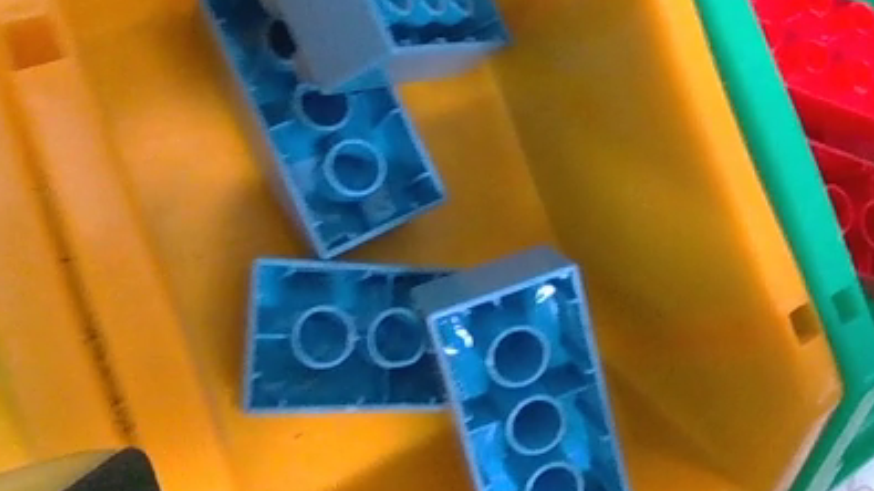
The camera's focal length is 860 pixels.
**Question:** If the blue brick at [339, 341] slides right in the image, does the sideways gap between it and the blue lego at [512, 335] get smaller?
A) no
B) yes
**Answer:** B)

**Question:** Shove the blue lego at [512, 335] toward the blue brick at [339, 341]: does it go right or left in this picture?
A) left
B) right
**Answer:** A)

